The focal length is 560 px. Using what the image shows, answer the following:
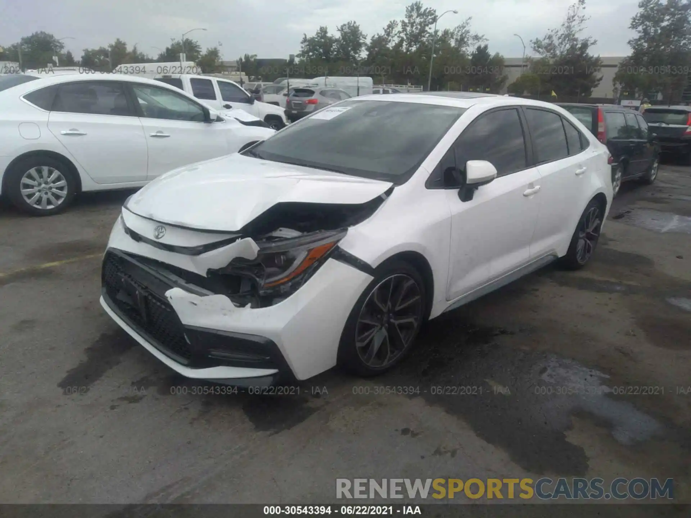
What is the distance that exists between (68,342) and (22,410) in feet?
2.51

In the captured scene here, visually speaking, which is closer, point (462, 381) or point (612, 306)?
point (462, 381)

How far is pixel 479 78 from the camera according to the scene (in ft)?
175

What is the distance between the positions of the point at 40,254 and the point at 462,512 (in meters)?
4.58

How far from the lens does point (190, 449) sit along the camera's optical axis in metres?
2.73

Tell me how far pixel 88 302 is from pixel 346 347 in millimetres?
2307

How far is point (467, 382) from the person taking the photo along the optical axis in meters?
3.47

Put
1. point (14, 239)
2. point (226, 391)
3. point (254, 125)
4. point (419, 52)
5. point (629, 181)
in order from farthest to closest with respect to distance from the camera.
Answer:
point (419, 52) > point (629, 181) > point (254, 125) > point (14, 239) > point (226, 391)

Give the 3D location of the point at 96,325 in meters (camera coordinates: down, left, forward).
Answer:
(0.46, 1.75, 3.93)

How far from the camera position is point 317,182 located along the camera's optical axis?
10.2 ft

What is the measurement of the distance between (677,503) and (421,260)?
1.75 metres

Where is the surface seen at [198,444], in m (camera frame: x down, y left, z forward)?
(0.92, 0.73, 2.77)

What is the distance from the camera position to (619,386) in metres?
3.54

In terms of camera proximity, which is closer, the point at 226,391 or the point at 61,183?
the point at 226,391

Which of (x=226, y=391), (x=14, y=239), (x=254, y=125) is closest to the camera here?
(x=226, y=391)

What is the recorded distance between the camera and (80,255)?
5.34 meters

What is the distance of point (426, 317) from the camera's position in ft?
12.0

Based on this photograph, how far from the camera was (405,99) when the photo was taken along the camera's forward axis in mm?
4406

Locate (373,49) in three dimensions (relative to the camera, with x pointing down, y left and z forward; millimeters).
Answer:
(-24510, -3224, 65500)

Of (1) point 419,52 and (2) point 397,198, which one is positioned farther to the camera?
(1) point 419,52

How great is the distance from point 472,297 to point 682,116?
14.3 meters

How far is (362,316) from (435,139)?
1.36m

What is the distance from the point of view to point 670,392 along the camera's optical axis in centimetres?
349
